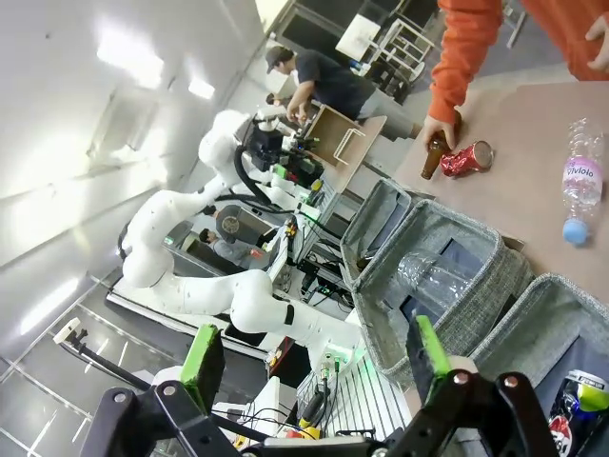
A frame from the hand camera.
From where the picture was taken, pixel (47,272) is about 2.7 m away.
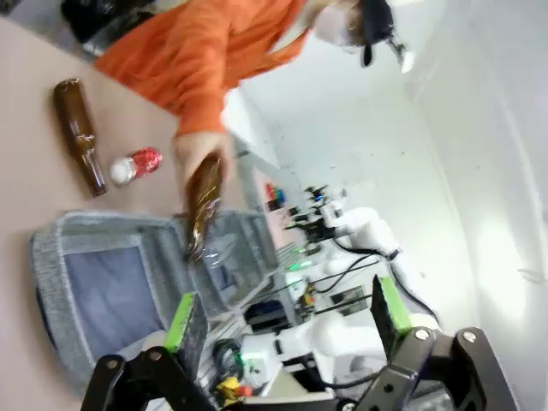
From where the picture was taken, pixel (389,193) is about 3.6 m away.
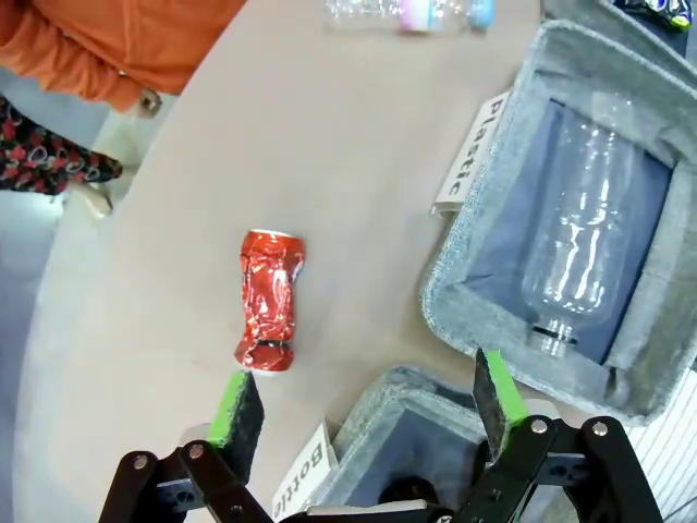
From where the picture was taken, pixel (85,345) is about 0.4 m away.
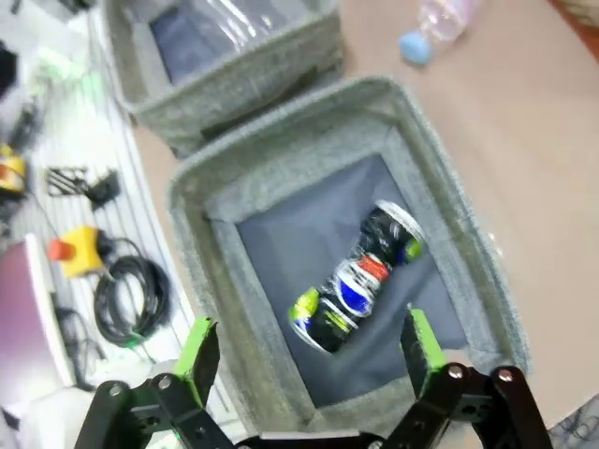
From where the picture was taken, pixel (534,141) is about 0.3 m away.
